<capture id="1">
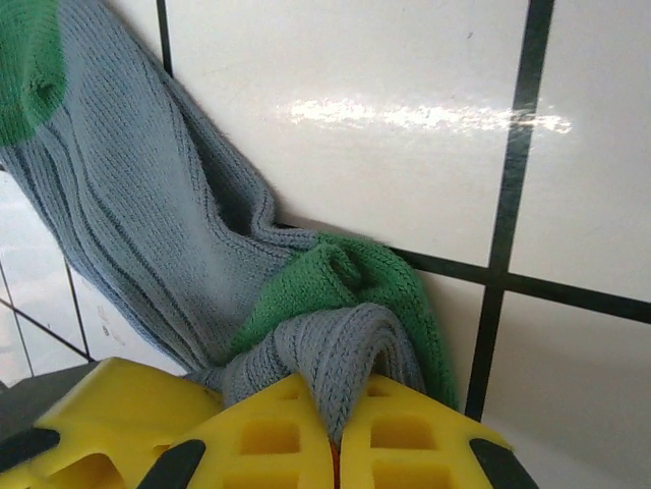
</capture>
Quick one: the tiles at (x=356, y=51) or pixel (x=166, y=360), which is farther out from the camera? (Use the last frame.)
pixel (x=166, y=360)

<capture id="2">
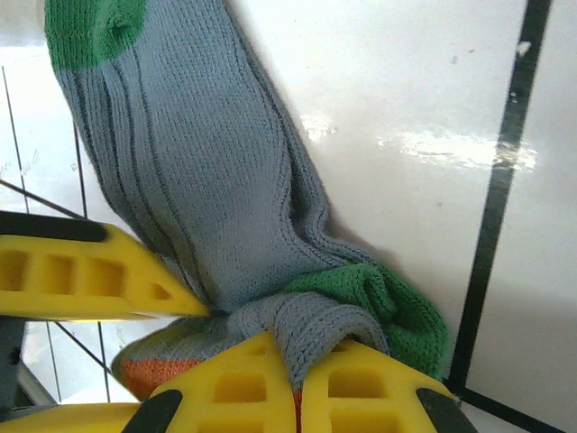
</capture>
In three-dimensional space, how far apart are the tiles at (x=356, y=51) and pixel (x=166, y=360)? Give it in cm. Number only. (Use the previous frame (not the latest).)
14.2

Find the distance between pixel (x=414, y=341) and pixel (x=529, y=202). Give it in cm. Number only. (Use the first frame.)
3.8

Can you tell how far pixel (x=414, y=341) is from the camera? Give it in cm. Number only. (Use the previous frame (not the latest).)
9.1

